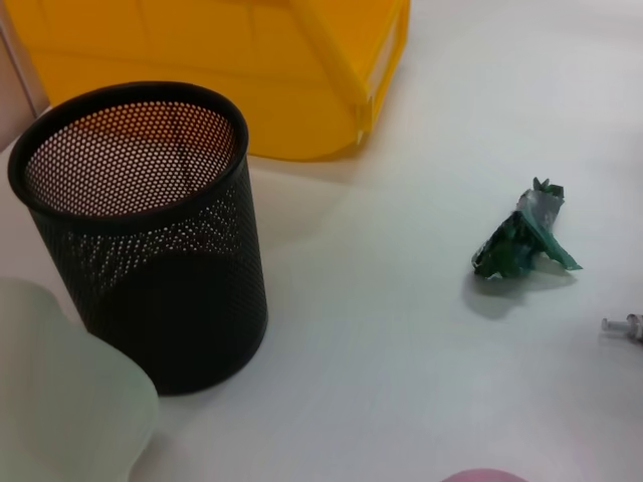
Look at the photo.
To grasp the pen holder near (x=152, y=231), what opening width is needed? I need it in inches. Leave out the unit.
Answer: 3
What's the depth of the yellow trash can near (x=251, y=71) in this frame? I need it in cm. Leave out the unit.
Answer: 33
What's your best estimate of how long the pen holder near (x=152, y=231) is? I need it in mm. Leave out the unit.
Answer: 129
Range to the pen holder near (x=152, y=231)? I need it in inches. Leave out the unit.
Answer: 8
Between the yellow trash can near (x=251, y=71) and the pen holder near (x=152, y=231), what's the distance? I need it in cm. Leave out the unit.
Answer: 16
